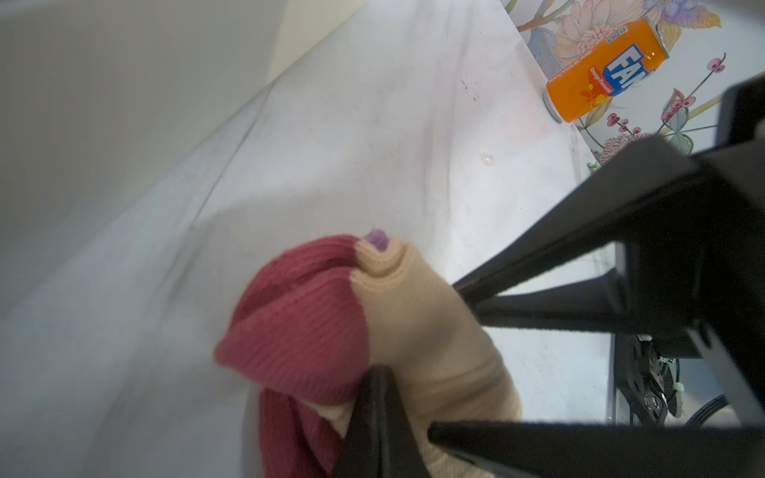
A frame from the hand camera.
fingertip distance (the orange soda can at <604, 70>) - 0.43 m
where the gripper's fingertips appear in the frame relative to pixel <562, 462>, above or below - above
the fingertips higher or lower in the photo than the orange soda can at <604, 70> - lower
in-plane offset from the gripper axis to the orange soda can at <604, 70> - right 0.28 m and up 0.11 m
